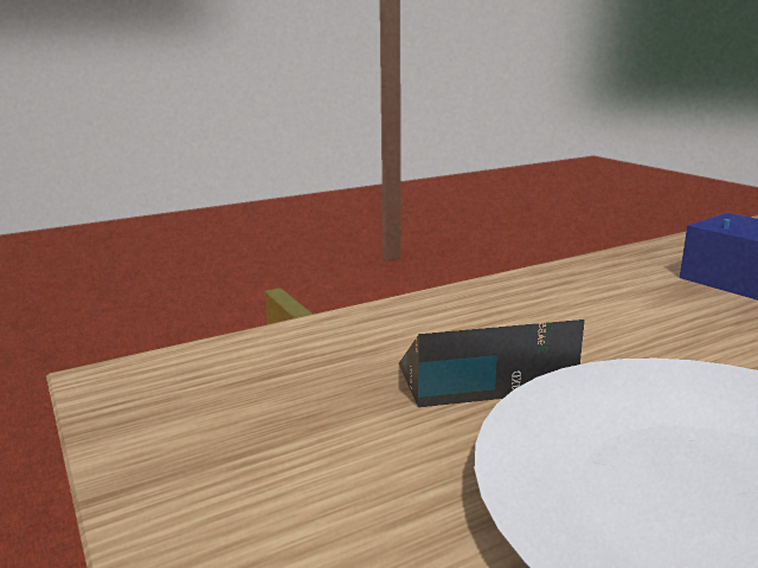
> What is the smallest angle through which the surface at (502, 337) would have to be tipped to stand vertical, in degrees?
0
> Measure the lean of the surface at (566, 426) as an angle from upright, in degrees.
70
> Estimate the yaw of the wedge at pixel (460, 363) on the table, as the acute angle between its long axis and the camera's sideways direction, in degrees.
10
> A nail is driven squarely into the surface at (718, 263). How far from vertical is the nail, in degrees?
90
